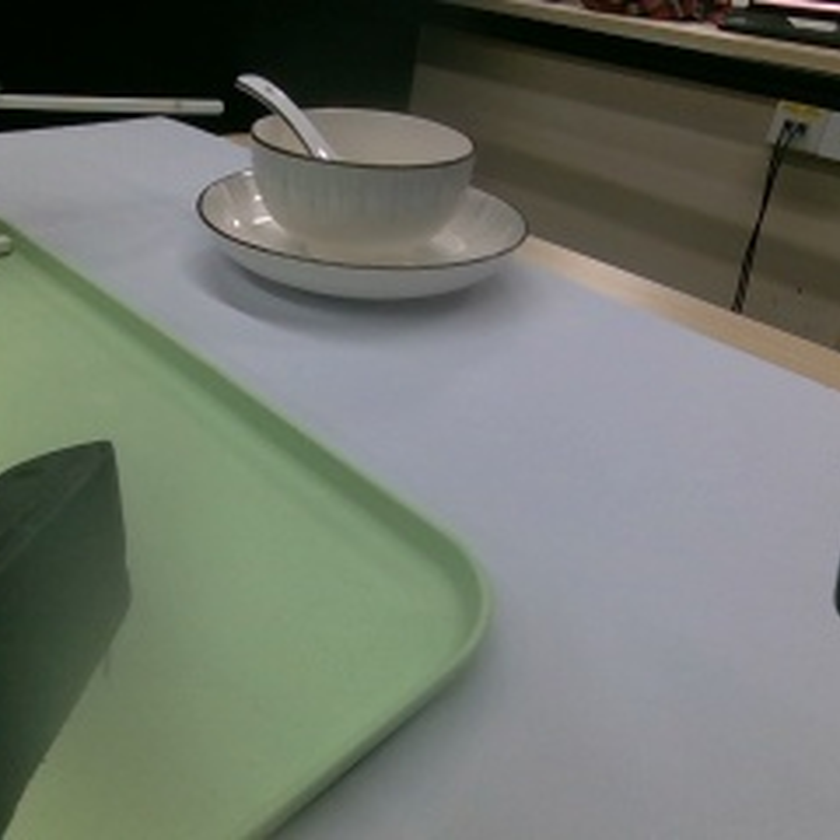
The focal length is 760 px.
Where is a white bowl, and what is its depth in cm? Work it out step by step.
Location: (365, 201)
Edge pixels: (257, 182), (467, 182)
Span in pixels = 467 - 257 = 210 px
True span ≈ 10.2 cm
Distance = focal length * true span / span in pixels = 760 * 10.2 / 210 = 36.9 cm
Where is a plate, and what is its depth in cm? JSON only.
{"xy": [281, 257], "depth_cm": 35.4}
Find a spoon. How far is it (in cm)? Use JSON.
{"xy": [257, 85], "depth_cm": 41.2}
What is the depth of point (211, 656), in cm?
19.4
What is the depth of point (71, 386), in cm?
29.1
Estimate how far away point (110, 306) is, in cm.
33.3
